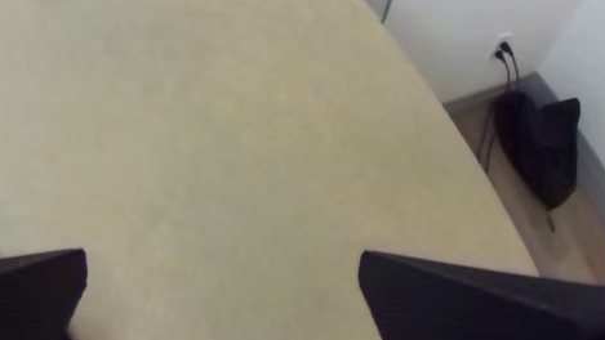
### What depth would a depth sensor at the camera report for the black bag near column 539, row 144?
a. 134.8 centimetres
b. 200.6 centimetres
a

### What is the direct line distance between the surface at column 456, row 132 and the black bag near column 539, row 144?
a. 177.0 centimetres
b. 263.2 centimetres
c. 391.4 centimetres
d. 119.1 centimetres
d

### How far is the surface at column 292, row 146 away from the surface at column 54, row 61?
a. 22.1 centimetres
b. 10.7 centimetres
a

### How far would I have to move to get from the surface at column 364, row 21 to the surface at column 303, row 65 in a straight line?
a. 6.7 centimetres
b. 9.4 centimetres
b

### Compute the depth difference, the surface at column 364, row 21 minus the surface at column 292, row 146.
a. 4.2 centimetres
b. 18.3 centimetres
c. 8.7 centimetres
c

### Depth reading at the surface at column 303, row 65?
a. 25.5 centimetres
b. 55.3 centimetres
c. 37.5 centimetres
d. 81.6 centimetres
c

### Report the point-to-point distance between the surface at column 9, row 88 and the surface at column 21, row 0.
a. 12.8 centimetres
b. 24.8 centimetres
a

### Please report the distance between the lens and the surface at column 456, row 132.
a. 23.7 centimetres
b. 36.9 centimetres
b

